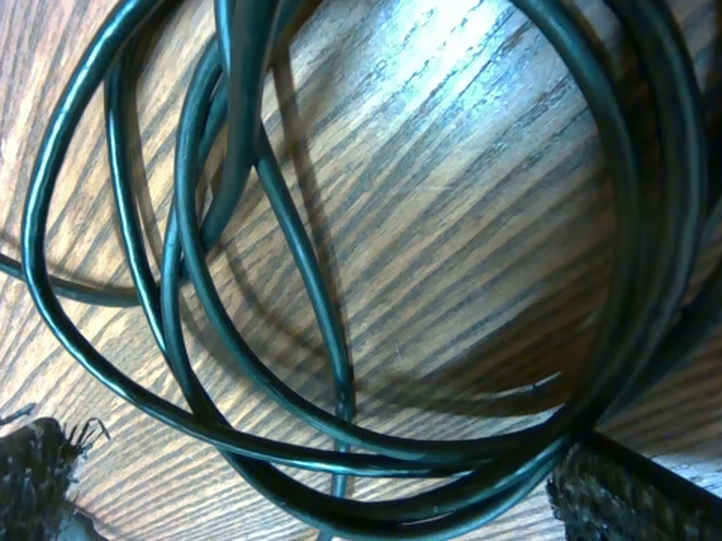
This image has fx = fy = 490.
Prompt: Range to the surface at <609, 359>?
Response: It's about 0.082 metres away.

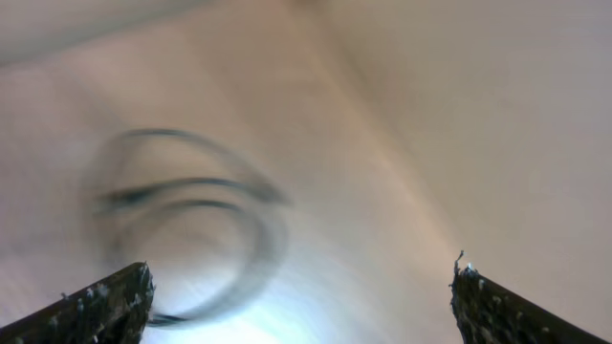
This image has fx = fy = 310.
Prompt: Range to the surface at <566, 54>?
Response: It's about 0.242 metres away.

